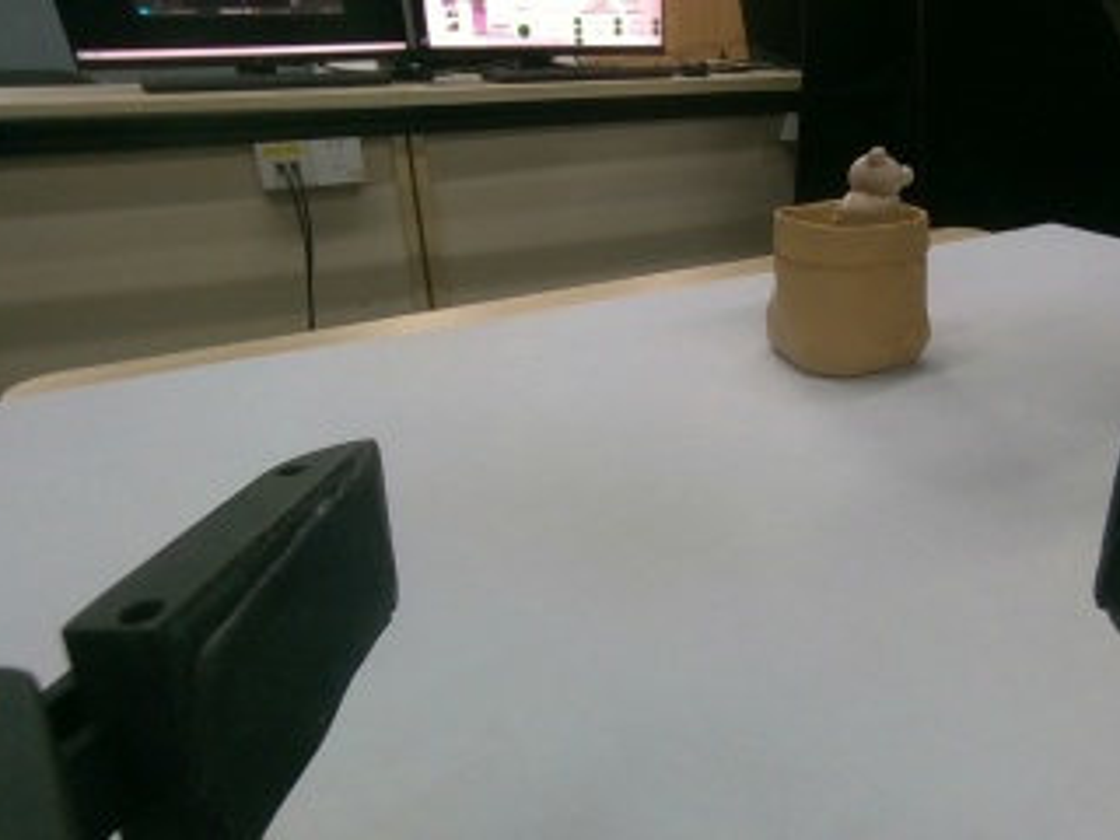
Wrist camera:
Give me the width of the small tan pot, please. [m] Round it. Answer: about 0.07 m
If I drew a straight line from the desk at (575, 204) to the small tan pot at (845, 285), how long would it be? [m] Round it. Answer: about 1.31 m
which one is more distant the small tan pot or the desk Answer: the desk
